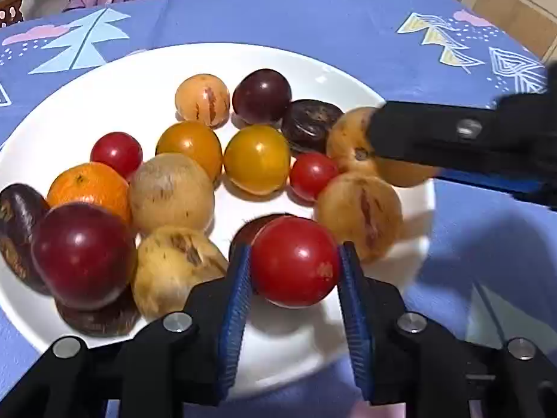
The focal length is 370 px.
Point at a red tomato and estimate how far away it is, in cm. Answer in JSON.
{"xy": [294, 261], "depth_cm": 10.5}
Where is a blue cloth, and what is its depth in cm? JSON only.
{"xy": [299, 20], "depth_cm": 40.3}
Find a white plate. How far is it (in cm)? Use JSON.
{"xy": [107, 104], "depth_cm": 24.1}
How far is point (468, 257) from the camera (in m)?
0.197
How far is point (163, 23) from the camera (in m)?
0.362
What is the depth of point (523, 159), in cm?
7.7
